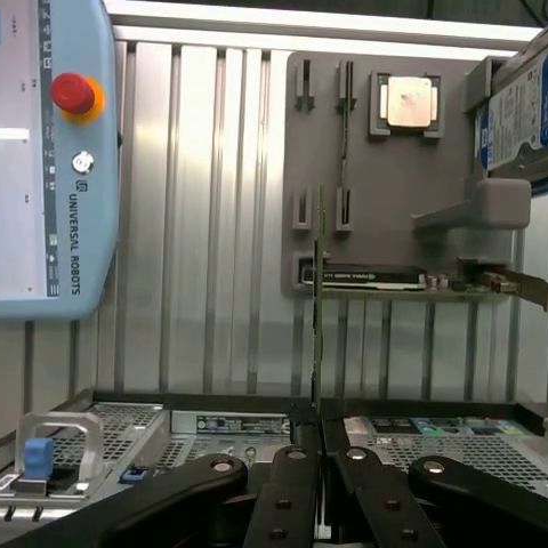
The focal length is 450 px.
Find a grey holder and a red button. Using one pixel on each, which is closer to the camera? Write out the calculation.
Grey holder: pixel (87, 422), depth: about 26.5 cm
Red button: pixel (72, 91), depth: about 33.0 cm
Depths: 26.5 < 33.0
Closer: grey holder
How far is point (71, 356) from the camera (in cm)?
39.6
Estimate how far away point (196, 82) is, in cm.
39.7
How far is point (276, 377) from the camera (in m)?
0.405
